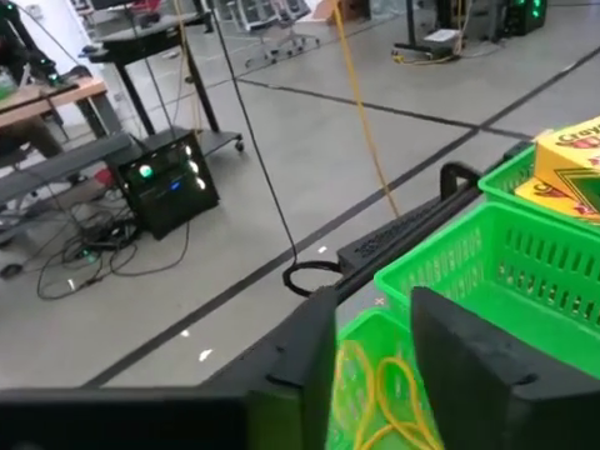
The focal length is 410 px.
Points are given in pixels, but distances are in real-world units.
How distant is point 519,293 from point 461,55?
452.7cm

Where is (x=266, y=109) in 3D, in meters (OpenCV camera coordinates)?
(-0.308, -1.096, 3.894)

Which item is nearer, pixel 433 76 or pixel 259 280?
pixel 259 280

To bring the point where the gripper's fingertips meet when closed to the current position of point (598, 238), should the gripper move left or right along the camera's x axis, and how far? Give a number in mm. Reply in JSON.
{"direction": "right", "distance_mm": 143}

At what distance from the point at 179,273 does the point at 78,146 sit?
3.044 feet

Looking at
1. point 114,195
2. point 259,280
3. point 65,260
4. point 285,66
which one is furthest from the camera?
point 285,66

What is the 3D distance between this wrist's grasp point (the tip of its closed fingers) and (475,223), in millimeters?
167

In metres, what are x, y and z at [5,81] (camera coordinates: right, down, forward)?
(-1.635, -0.798, 2.405)

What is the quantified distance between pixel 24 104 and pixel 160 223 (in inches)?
33.12

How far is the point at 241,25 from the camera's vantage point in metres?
5.48

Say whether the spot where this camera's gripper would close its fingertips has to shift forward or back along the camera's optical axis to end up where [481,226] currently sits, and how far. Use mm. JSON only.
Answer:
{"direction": "forward", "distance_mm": 142}

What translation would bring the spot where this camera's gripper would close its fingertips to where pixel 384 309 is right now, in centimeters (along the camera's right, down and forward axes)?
(2.2, 2.2, 9.3)

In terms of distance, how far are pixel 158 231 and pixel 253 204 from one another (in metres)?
0.56

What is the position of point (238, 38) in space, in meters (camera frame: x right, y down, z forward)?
(-0.823, -2.511, 5.540)

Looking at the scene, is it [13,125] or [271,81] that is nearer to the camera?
[13,125]

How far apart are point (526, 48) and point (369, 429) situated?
4645mm

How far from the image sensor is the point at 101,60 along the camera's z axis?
8.537 feet

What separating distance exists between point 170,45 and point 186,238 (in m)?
1.27

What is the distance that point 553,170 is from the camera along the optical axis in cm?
24.5

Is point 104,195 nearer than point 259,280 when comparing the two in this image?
No

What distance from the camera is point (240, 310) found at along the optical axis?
174.2 cm

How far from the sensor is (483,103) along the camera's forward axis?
3.04 meters

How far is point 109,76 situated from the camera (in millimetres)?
2770

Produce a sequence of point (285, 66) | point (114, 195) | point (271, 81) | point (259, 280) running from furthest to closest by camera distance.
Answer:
point (285, 66), point (271, 81), point (114, 195), point (259, 280)

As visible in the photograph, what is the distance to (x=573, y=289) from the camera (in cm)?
22.4

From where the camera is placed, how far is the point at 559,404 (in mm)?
45

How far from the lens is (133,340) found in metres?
1.75
